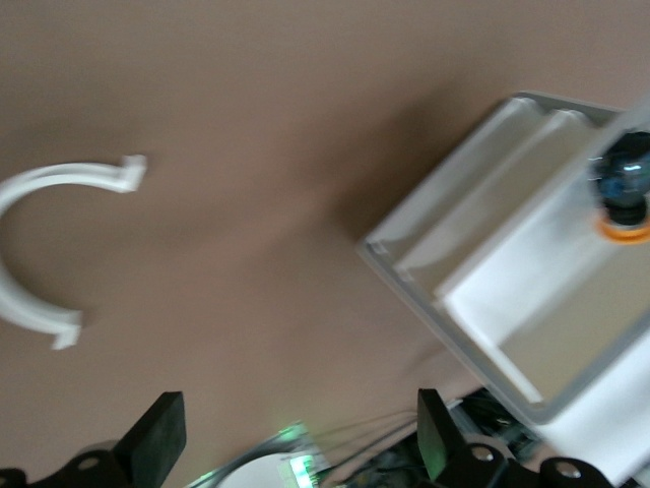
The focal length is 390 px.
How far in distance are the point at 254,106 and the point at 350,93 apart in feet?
0.334

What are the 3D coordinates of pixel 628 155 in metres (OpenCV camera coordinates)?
(0.264, -0.082, 0.344)

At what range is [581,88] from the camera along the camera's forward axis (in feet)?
1.767

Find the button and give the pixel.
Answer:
(622, 198)

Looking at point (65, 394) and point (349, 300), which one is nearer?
point (65, 394)

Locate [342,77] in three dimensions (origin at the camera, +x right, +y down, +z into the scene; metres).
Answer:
(0.014, -0.169, 0.389)

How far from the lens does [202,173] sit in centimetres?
37.6

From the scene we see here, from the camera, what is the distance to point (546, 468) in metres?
0.097

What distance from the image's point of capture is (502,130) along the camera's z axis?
0.480 m

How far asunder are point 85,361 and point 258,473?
1.111 feet

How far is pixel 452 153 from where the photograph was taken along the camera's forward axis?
49.5cm

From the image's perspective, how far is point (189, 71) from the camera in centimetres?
32.9

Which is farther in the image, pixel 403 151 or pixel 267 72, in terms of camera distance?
pixel 403 151

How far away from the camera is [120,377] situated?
17.61 inches

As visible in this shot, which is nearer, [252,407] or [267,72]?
[267,72]

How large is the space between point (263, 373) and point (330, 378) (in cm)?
12.0

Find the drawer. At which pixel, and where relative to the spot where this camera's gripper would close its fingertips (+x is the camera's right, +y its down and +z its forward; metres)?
(488,295), offset (0.160, -0.018, 0.204)

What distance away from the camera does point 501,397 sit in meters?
0.313

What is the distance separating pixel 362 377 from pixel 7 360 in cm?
46.9
